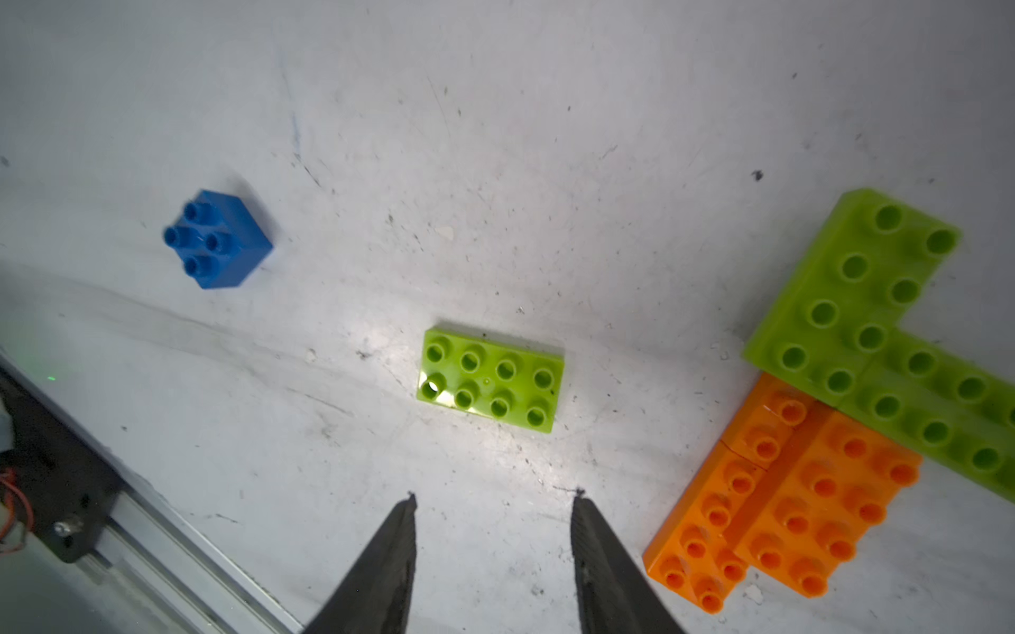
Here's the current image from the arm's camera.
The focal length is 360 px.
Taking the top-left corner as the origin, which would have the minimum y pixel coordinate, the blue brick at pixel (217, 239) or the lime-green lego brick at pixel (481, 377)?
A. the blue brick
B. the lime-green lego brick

A

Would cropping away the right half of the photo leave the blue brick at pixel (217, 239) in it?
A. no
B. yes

B

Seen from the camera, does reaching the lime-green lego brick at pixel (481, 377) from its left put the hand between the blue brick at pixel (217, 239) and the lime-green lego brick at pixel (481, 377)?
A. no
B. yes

B

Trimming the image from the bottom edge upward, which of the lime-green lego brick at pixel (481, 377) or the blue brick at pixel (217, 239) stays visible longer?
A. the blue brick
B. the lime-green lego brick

A

